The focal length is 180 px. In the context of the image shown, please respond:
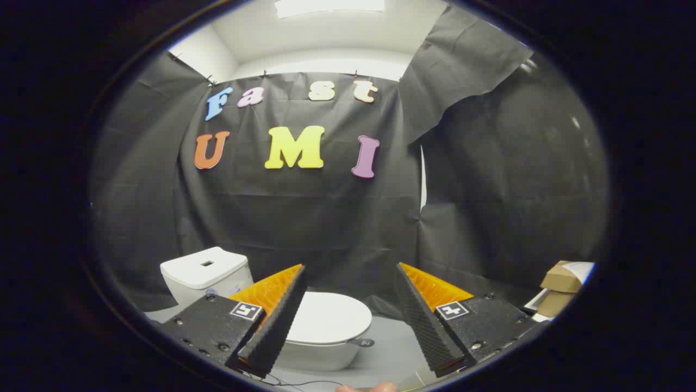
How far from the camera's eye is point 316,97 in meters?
1.120

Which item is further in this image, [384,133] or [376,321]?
[384,133]

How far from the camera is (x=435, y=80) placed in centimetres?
75.1

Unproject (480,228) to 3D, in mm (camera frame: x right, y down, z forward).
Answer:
(576, 153, 623)

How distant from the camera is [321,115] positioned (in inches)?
44.33

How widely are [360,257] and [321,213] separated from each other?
44.9 centimetres

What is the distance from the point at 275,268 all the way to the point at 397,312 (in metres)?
0.936

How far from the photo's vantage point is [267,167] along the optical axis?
1.061 meters

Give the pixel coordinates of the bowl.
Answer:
(312, 355)

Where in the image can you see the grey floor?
(389,354)

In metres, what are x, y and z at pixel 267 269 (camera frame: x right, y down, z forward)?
(-0.614, 0.586, 1.054)

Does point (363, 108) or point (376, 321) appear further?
point (363, 108)

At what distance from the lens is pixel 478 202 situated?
2.147ft

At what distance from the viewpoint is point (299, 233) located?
3.653ft

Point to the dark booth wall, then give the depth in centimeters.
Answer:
(304, 218), 112.1 centimeters

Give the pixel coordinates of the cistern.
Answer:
[206,270]

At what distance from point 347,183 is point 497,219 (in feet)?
3.035

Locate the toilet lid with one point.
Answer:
(328, 317)

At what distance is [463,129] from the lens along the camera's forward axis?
0.712m

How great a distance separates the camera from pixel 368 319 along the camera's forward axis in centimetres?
47.7
